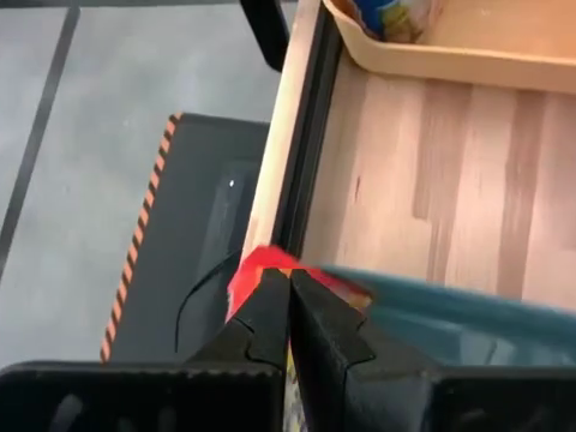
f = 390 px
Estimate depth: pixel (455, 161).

approx. 27.3 cm

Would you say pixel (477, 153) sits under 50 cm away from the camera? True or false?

true

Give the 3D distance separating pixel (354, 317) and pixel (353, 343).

approx. 1.1 cm

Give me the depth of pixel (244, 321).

approx. 7.2 cm

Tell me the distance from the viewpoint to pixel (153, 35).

approx. 145.8 cm

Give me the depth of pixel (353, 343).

approx. 6.5 cm

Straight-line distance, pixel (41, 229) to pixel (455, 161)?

approx. 152.6 cm

